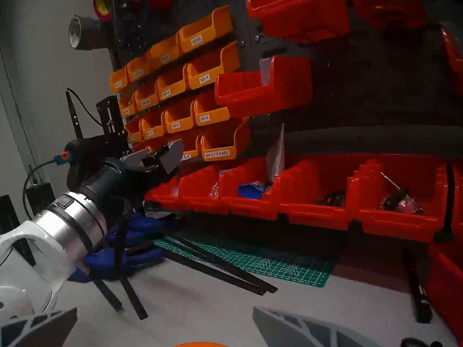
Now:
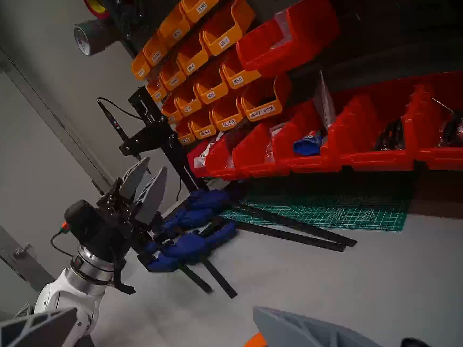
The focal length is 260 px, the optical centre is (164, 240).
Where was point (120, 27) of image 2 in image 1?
[116, 31]
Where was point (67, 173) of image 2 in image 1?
[6, 165]
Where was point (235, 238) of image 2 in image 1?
[159, 265]
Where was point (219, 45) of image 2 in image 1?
[199, 80]
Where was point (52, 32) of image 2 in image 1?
[49, 24]
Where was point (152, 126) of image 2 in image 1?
[110, 135]
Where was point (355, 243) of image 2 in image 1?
[275, 290]
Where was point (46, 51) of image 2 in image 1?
[34, 40]
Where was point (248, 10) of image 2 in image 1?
[235, 60]
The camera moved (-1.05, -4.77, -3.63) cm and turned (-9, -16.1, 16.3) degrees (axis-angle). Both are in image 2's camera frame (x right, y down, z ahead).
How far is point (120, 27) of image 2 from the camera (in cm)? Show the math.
Same point in image 1: (116, 31)
Lens distortion: too large to triangulate
Depth ≈ 52.1 cm
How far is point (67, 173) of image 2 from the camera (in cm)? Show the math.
Same point in image 1: (6, 165)
Lens distortion: too large to triangulate
Depth ≈ 220.4 cm
